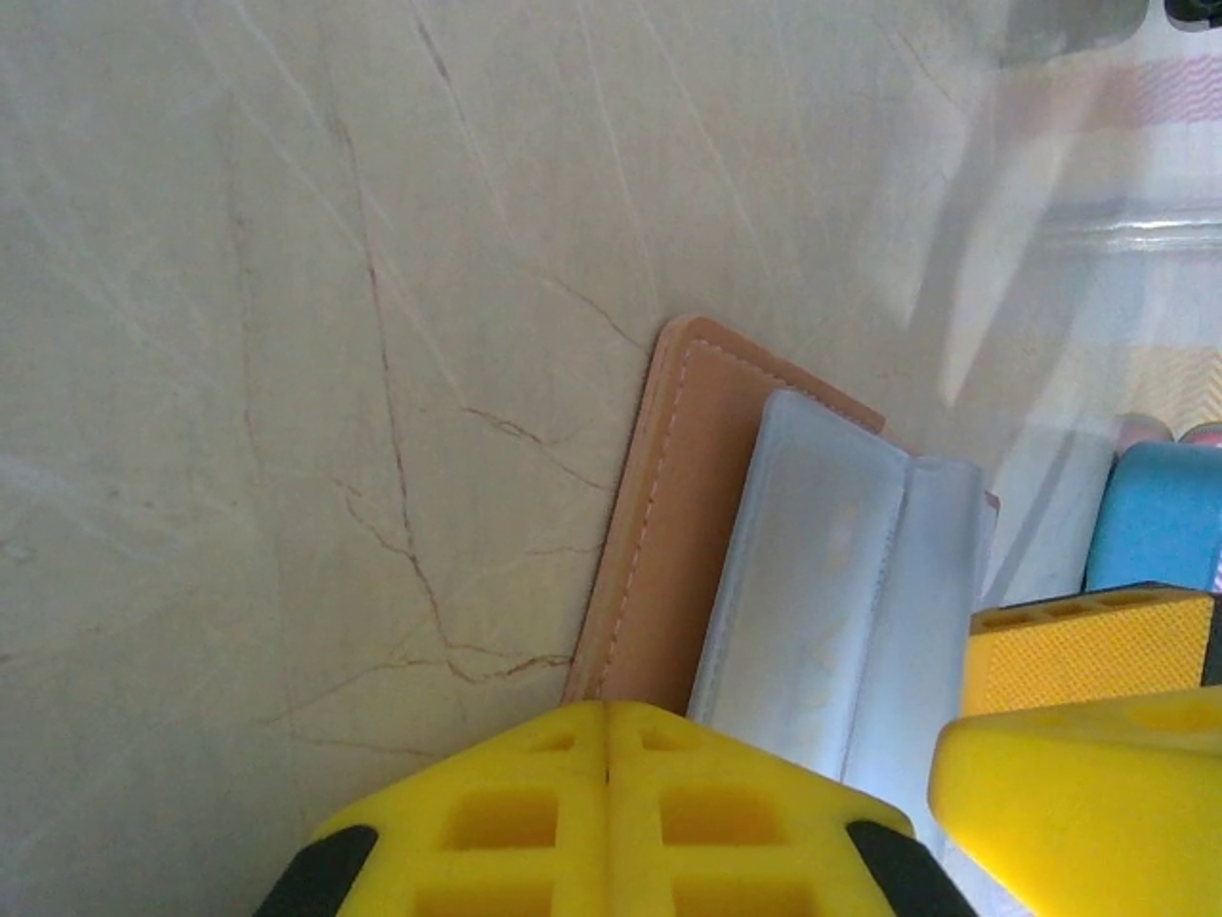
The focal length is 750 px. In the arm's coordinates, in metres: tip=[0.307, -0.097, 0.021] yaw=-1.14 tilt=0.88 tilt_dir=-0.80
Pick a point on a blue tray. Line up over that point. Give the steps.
Blue tray: at (1156, 516)
Going straight down, the gripper lands at: (576, 730)
Offset right in the picture ≈ 0.343 m
Offset up in the picture ≈ -0.040 m (measured parallel to the ground, though from here the point appears above the landing spot)
Picture right, in the arm's axes = (cos(yaw), sin(yaw)) = (cos(-1.14), sin(-1.14)) = (0.418, -0.909)
Picture up, in the arm's axes = (-sin(yaw), cos(yaw)) = (0.909, 0.418)
Move = offset right * picture right + offset up * picture up = 0.343 * (0.418, -0.909) + (-0.040) * (0.909, 0.418) = (0.107, -0.329) m
Target = tip + move = (0.307, -0.097) + (0.107, -0.329) = (0.414, -0.426) m
Length of the move = sqrt(0.107^2 + (-0.329)^2) = 0.346 m
Already lined up (within 0.02 m)? 0.346 >= 0.02, so no
